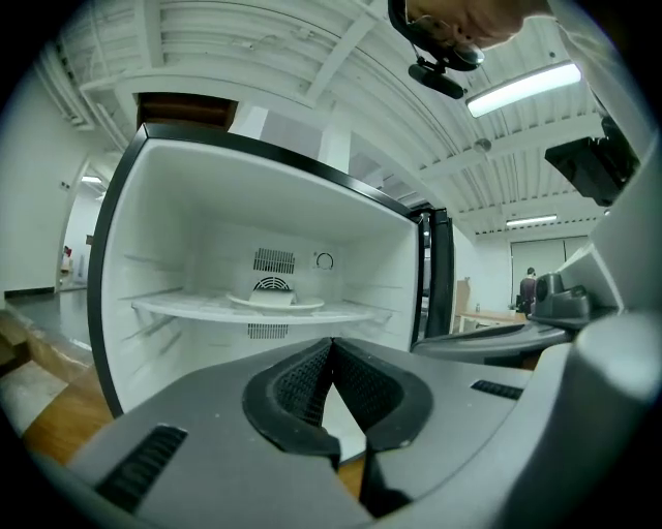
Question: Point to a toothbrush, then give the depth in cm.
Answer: There isn't a toothbrush in this view.

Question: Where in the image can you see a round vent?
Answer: <272, 283>

